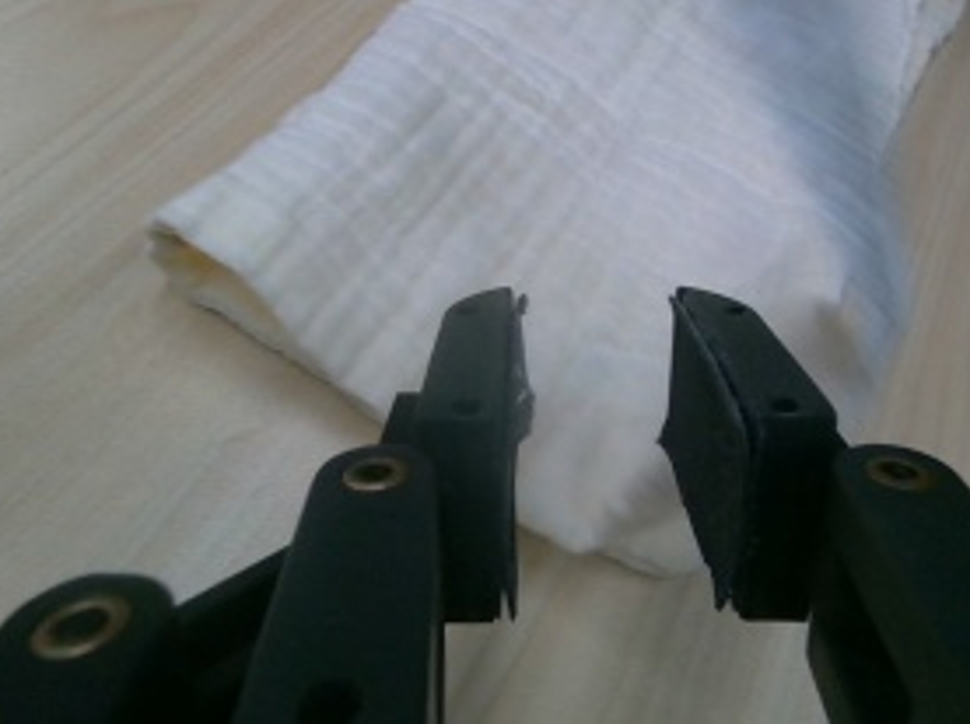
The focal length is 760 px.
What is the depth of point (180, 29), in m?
0.20
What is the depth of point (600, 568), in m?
0.15
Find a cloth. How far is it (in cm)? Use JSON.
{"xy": [597, 134], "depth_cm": 20.2}
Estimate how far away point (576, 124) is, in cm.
20.1
